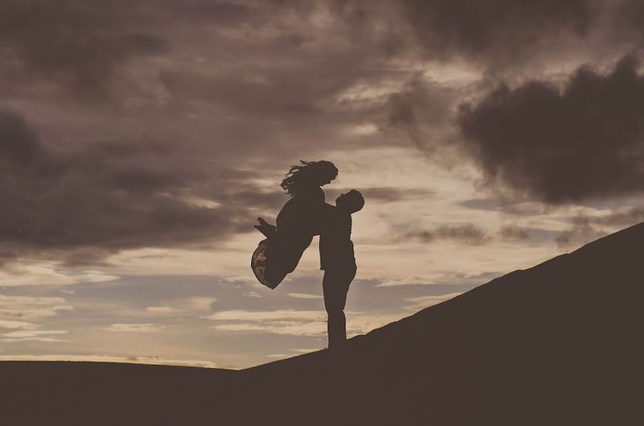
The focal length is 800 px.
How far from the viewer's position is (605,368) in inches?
418

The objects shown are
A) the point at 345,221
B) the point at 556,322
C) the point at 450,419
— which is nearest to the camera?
the point at 450,419

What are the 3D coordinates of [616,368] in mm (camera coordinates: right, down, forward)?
(3875, 2048, 10555)

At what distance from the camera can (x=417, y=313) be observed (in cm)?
1452

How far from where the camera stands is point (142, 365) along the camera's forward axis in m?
15.4

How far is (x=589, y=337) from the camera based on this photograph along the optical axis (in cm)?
1136

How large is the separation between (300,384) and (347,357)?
1135 mm

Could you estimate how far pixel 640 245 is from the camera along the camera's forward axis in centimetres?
1339

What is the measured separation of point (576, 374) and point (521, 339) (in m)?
1.25

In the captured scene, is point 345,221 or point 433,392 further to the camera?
point 345,221

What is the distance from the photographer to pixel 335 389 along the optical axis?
11.8 metres

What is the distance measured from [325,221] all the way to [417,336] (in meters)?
4.04

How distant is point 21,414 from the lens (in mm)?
12438

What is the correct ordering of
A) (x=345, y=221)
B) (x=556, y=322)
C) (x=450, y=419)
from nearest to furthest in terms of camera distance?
(x=450, y=419)
(x=556, y=322)
(x=345, y=221)

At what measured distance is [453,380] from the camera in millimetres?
11133

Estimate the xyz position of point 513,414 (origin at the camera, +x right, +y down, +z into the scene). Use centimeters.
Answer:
(238, 251, 999)

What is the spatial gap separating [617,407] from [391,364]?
350 cm

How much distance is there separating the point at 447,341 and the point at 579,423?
310 centimetres

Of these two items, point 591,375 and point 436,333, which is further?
point 436,333

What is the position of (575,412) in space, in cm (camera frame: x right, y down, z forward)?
(311, 245, 984)

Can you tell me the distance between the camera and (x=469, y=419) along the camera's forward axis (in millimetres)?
10039

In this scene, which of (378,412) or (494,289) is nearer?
(378,412)

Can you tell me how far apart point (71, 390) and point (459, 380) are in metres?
6.66
